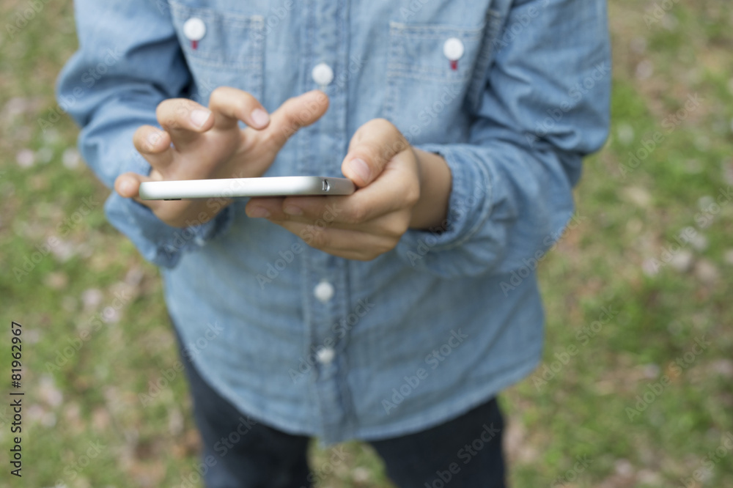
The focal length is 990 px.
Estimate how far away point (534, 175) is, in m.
0.81
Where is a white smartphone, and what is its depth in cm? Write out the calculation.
Pixel: (245, 187)
Edge pixels: (140, 190), (355, 187)
Span in the image = √((355 − 140)² + (190 − 187)²) = 215 px
Real span ≈ 13.3 cm
Distance = focal length × real span ÷ span in the image = 990 × 13.3 ÷ 215 = 61.2 cm
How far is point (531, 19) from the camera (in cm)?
76.9
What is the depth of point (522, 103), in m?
0.79
